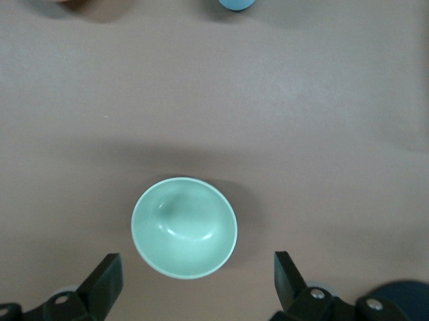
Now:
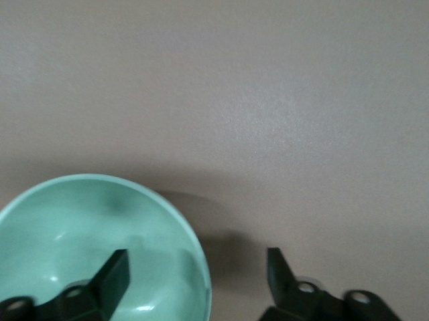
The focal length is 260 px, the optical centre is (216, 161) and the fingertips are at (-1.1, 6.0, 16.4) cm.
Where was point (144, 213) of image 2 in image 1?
[202, 190]
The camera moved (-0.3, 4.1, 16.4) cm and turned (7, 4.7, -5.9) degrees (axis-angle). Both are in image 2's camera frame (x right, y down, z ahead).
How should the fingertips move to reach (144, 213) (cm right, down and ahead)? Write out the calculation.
Same point in image 1: (202, 190)
Lens distortion: small
Corrected for the turn = (202, 190) rotated by (-7, -4.7, 5.9) degrees = (175, 220)
Disparity in x = 175 − 144 = 31 px
Pixels from centre = 175 − 216 = -41 px
Depth = (focal length × move right − pixels from centre × move ahead) ÷ disparity = (260 × (-0.3) − (-41) × 16.4) ÷ 31 = (-78 − (-672.4)) ÷ 31 = 594.4 ÷ 31 = 19.2 cm
Right of the camera = (x − centre x) × depth ÷ focal length = (144 − 216) × 19.2 ÷ 260 = -5.3 cm
Down from the camera = (y − centre y) × depth ÷ focal length = (213 − 161) × 19.2 ÷ 260 = 3.8 cm
From the fingertips = (right, down, depth) − fingertips = (-5.3, 3.8, 19.2) − (-1.1, 6.0, 16.4) = (-4.2, -2.2, 2.8) cm
Between the fingers? no
